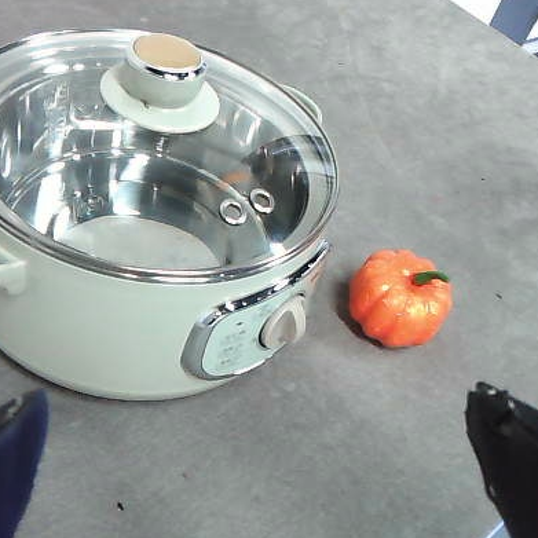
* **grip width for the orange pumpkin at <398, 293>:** 3.0 inches
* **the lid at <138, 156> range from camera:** 19.4 inches
